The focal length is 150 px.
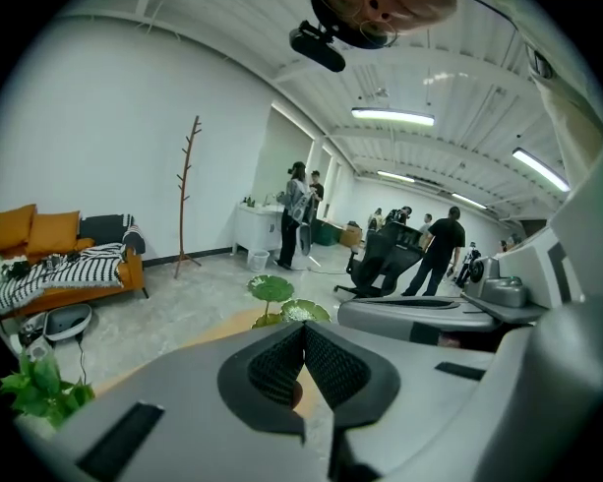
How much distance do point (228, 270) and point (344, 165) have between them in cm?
456.7

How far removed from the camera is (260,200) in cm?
248.7

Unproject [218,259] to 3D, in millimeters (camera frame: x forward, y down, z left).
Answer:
(2024, 261, 1217)

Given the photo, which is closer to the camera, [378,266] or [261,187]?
[378,266]

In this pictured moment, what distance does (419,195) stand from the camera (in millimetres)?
3950

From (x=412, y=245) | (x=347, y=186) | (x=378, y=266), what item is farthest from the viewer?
(x=347, y=186)

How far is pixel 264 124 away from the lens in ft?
6.560

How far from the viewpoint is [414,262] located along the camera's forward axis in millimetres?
1103

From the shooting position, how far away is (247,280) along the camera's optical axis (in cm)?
173.4

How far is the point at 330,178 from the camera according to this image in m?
4.343

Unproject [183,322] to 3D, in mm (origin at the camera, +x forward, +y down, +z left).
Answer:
(917, 642, 952)

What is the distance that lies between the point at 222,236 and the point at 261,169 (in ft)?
4.093

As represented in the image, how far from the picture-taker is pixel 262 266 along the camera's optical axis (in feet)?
6.484

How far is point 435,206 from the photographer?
3.703 m

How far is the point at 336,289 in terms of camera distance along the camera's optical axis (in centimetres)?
195.4

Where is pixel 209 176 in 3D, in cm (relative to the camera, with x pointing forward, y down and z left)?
(168.9, -84.8, 120.1)

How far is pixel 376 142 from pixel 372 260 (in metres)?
3.383

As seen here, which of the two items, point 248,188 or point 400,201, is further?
point 400,201

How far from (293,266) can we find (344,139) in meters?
3.555

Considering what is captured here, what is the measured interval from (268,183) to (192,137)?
1436 millimetres

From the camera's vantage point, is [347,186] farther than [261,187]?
Yes

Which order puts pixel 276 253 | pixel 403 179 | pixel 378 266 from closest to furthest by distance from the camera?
pixel 378 266 → pixel 276 253 → pixel 403 179

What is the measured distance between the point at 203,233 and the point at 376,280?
7.315 ft
